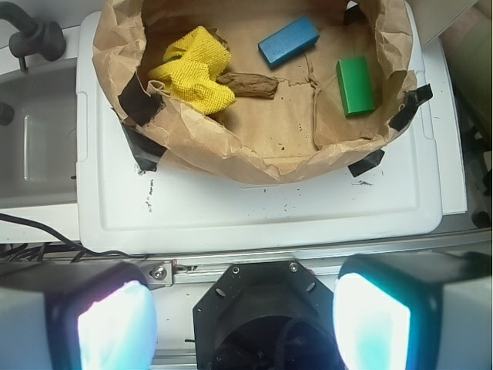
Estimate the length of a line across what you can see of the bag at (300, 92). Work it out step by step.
Actual size ≈ 22.1 cm
Edge pixels: (105, 92), (416, 92)
Apparent size = 416 − 105 = 311 px
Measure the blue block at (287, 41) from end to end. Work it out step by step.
Actual size ≈ 6.4 cm
Edge pixels: (264, 56), (313, 27)
Apparent size = √((313 − 264)² + (56 − 27)²) = 57 px
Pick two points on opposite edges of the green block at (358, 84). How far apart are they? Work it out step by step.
Actual size ≈ 3.2 cm
Edge pixels: (340, 88), (370, 83)
Apparent size = √((370 − 340)² + (88 − 83)²) = 30 px
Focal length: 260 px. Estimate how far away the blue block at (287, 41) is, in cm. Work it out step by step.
Distance = focal length × actual size / apparent size = 260 × 6.4 / 57 = 29.2 cm
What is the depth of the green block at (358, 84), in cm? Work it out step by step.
Distance = focal length × actual size / apparent size = 260 × 3.2 / 30 = 27.7 cm
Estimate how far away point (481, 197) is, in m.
0.280
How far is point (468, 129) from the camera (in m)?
0.289
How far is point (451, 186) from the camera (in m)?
0.280
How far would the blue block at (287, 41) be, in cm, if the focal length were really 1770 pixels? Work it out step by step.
Distance = focal length × actual size / apparent size = 1770 × 6.4 / 57 = 198.7 cm
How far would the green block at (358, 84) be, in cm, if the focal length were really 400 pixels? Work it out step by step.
Distance = focal length × actual size / apparent size = 400 × 3.2 / 30 = 42.7 cm
